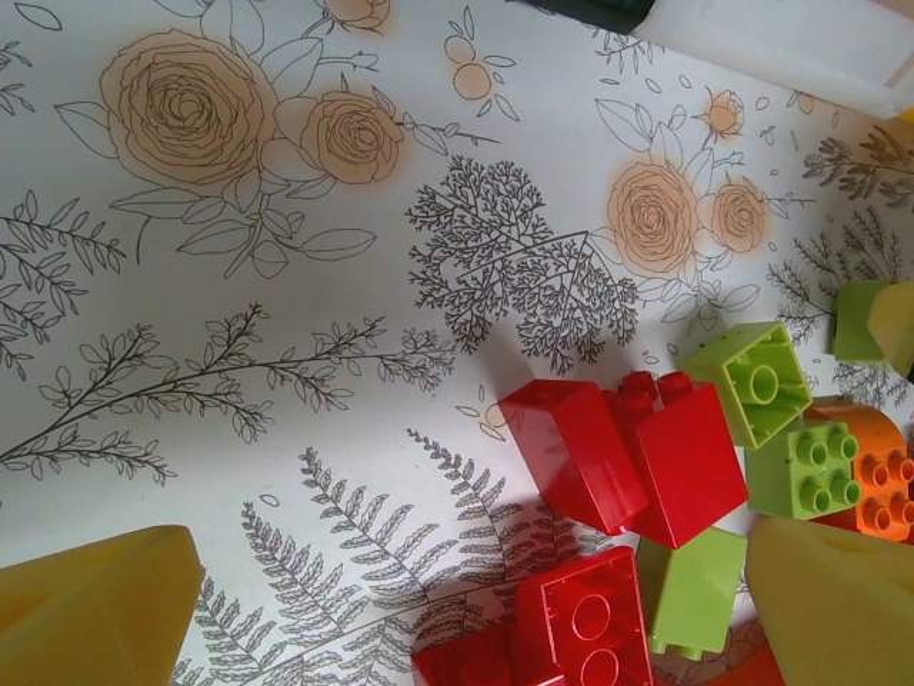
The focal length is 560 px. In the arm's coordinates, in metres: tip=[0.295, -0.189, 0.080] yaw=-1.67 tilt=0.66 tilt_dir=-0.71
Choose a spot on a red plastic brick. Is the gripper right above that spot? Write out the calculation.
Red plastic brick: pixel (563, 428)
Going straight down, the gripper lands at: (374, 484)
Gap right in the image ≈ 0.042 m
Gap up in the image ≈ 0.016 m
Image right, in the arm's axes = (cos(yaw), sin(yaw)) = (cos(-1.67), sin(-1.67)) = (-0.099, -0.995)
Image up, in the arm's axes = (-sin(yaw), cos(yaw)) = (0.995, -0.099)
Move = gap right * image right + gap up * image up = 0.042 * (-0.099, -0.995) + 0.016 * (0.995, -0.099) = (0.012, -0.043) m
New position = tip + move = (0.295, -0.189) + (0.012, -0.043) = (0.307, -0.232) m
Length of the move = sqrt(0.012^2 + (-0.043)^2) = 0.045 m
Lined up (within 0.02 m)? 0.045 >= 0.02, so no
